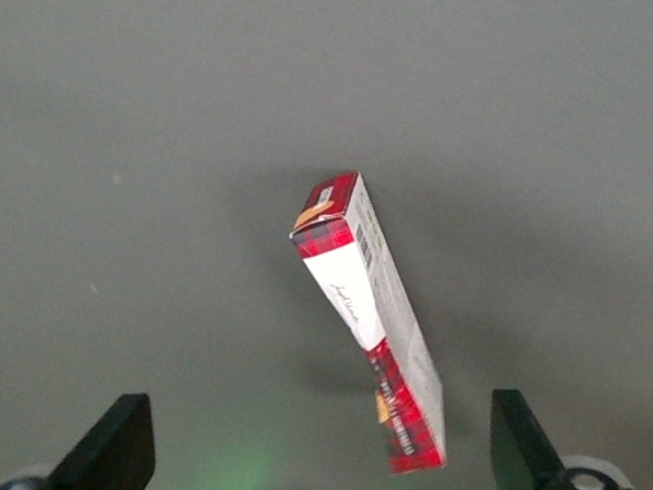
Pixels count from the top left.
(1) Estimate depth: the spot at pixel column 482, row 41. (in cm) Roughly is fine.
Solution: 40 cm.
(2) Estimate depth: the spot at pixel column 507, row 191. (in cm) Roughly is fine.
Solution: 44 cm.
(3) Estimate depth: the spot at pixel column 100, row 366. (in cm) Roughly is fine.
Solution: 59 cm.
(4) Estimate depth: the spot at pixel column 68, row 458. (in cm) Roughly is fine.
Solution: 12 cm.
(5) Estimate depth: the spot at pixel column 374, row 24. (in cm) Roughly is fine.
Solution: 41 cm.
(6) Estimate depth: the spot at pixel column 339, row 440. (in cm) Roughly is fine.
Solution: 58 cm.
